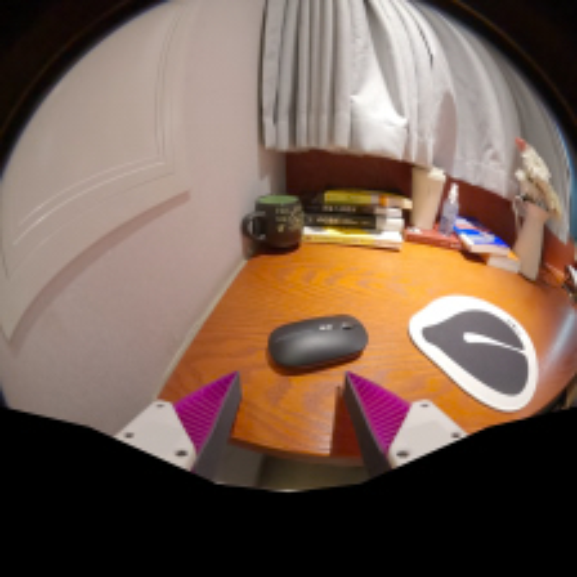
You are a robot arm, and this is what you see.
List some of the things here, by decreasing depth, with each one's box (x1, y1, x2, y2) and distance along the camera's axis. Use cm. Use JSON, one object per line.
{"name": "book", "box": [301, 196, 404, 216], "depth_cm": 47.7}
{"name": "book", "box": [304, 211, 404, 232], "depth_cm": 46.8}
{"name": "book", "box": [314, 188, 412, 209], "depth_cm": 46.3}
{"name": "book", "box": [404, 224, 464, 250], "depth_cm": 44.8}
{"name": "book", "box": [301, 227, 404, 250], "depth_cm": 44.3}
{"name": "clear spray bottle", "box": [438, 183, 459, 234], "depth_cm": 41.6}
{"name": "white paper cup", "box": [410, 167, 446, 229], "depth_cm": 40.7}
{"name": "black mug", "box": [242, 196, 304, 247], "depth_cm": 37.9}
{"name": "black computer mouse", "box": [268, 314, 368, 368], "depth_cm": 21.5}

